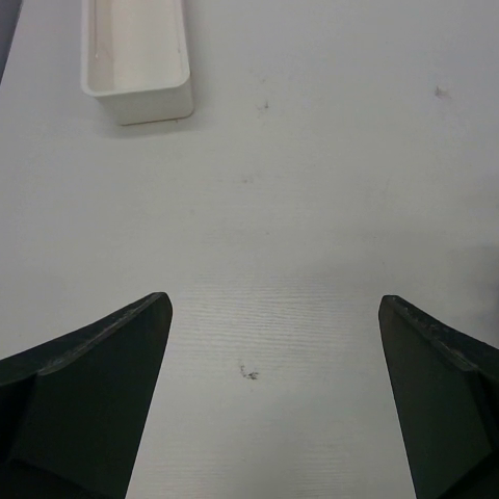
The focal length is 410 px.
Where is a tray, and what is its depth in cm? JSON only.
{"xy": [154, 104], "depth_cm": 38.7}
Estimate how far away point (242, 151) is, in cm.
41.1
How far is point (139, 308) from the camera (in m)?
0.123
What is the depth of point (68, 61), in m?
0.442
